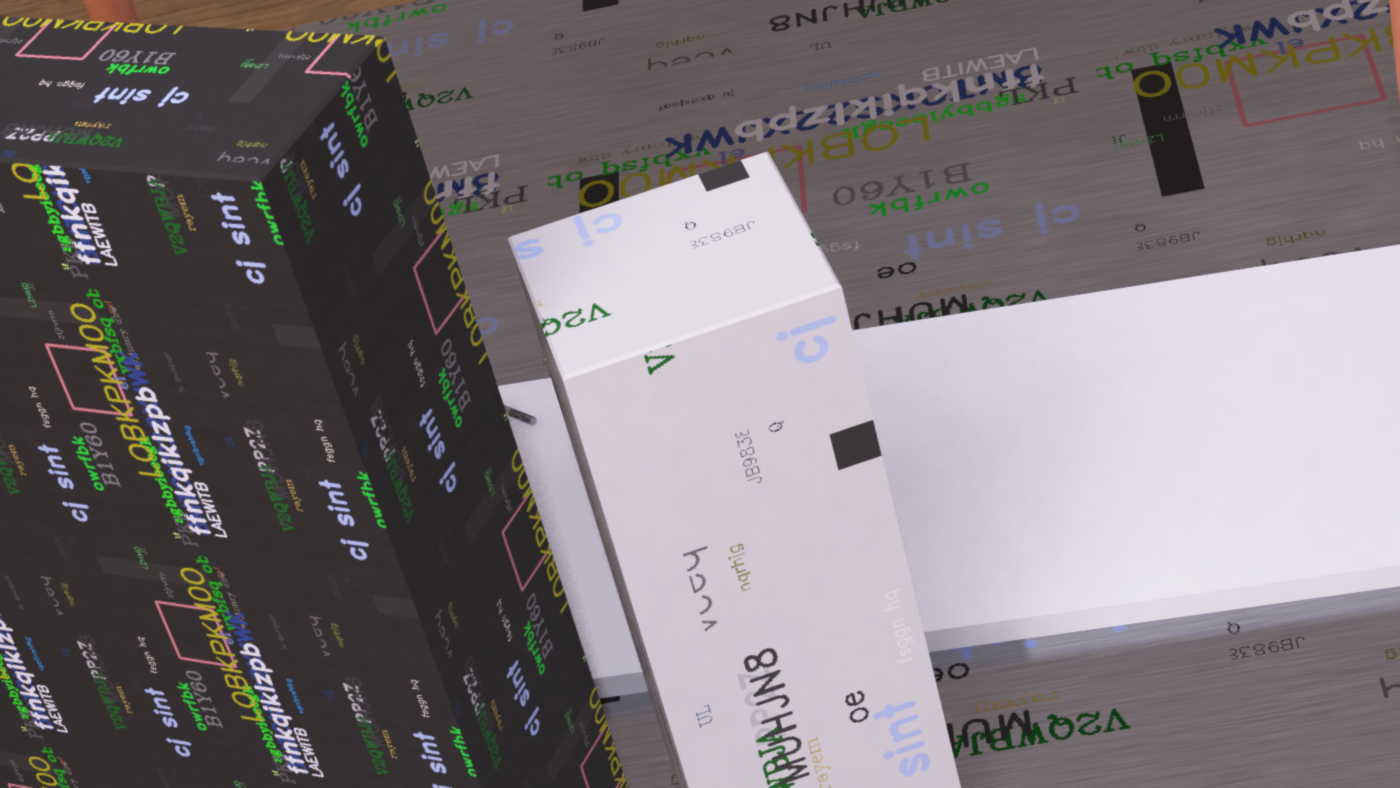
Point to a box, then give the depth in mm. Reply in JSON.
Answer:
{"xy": [738, 485], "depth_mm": 801}

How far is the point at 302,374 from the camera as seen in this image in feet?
2.32

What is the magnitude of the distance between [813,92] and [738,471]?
0.43 metres

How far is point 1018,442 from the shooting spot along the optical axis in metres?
1.00

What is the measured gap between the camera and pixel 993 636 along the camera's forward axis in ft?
3.10

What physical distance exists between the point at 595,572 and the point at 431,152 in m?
0.29

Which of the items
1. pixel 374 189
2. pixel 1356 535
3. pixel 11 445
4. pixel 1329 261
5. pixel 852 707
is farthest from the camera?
pixel 1329 261

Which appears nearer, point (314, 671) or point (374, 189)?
point (374, 189)

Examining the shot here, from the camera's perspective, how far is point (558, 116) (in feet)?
4.05

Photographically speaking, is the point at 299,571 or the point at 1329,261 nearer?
the point at 299,571

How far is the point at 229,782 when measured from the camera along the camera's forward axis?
822 mm

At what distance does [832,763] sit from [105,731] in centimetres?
19.2

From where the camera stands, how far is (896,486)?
100.0 cm

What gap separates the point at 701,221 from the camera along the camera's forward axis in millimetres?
810

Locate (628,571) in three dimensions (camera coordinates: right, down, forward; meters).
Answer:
(-0.018, 0.045, 0.807)

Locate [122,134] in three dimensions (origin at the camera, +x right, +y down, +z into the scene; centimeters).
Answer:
(-12.5, -5.6, 69.8)

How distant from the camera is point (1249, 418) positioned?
989 mm

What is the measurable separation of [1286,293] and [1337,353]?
0.122 feet
